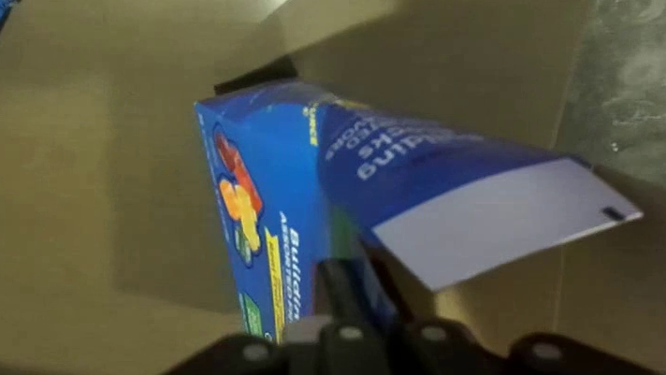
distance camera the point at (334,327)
13.1 centimeters
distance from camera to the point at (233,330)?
48.5 centimeters
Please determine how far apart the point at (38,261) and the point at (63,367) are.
11.3 centimeters
